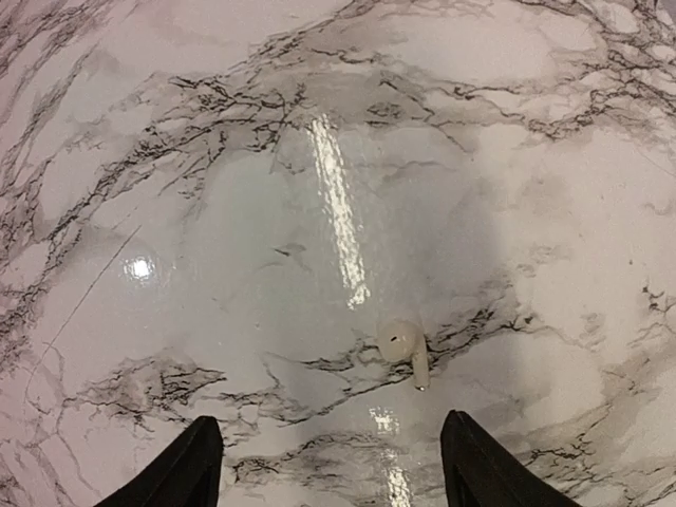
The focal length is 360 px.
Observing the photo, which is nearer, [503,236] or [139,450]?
[503,236]

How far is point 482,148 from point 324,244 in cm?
7.9

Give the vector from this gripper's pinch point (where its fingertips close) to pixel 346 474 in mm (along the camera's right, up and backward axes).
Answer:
(7, -52, -54)

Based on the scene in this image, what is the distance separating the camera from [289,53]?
0.516 ft

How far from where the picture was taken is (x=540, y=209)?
13.6 cm

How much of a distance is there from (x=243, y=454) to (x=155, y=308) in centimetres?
8.5

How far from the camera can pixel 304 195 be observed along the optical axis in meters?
0.154

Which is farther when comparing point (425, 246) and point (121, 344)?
point (121, 344)

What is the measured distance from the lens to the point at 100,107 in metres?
0.179

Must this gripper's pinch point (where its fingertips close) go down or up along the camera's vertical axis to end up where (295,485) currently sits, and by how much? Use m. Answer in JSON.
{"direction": "down", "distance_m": 0.062}

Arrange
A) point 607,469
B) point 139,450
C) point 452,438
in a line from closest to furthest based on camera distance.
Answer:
point 452,438 → point 607,469 → point 139,450

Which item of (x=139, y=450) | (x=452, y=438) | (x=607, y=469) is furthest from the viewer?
(x=139, y=450)

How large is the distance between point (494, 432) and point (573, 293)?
70 mm

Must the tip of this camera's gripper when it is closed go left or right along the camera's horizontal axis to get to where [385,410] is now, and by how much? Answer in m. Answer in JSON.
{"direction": "right", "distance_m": 0.023}

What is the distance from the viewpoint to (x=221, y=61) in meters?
0.164

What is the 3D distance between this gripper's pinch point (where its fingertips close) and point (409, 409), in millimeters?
62

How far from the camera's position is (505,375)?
0.448 ft

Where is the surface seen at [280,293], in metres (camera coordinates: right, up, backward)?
(-0.021, -0.018, -0.155)

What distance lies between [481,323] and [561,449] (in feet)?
0.259

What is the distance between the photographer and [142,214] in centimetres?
17.0

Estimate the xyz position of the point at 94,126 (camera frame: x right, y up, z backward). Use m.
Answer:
(-0.141, 0.075, -0.179)

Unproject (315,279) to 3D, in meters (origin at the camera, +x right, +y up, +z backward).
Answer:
(-0.006, -0.012, -0.152)

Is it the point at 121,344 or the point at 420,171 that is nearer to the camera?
the point at 420,171

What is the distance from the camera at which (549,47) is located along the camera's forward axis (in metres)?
0.134

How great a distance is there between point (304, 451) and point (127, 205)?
15.2 cm

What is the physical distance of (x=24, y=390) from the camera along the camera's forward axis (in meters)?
0.191

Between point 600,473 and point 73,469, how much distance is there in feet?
1.072
